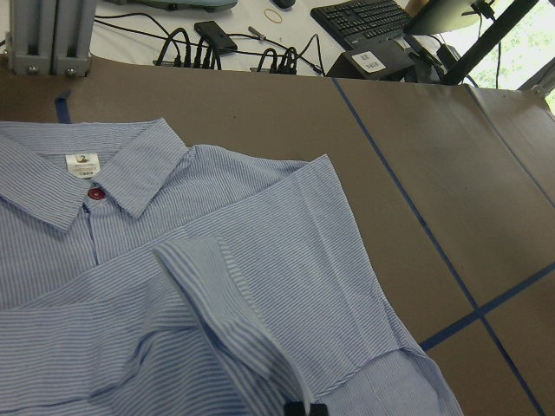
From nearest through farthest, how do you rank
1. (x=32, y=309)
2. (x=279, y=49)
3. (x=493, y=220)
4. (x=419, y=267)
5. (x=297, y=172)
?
(x=32, y=309)
(x=297, y=172)
(x=419, y=267)
(x=493, y=220)
(x=279, y=49)

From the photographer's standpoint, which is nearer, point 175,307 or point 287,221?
point 175,307

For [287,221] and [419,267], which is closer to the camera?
[287,221]

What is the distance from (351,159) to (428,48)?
721mm

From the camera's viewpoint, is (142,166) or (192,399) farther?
(142,166)

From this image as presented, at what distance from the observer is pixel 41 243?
30.2 centimetres

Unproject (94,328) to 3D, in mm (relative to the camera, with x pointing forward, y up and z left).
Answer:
(288, -84, 131)

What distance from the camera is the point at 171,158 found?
1.278ft

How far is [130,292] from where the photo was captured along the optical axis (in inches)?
12.28

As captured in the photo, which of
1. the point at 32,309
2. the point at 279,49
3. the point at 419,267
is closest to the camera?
the point at 32,309

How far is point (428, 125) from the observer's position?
2.310ft

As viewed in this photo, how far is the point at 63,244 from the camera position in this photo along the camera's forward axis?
309 mm

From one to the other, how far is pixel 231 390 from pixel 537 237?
628 mm

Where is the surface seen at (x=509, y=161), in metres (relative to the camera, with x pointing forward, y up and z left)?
(0.783, 0.095, -0.450)

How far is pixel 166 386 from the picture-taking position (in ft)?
0.86

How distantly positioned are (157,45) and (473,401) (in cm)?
65.0

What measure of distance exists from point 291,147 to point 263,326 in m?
0.32

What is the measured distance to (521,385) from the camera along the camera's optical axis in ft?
1.51

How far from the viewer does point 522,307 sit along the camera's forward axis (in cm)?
54.3

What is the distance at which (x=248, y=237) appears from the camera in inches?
15.49

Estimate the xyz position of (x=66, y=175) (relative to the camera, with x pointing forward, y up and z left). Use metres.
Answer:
(0.339, 0.029, 0.178)

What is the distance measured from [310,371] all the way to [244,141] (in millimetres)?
258

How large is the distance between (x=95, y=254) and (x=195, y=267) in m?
0.14
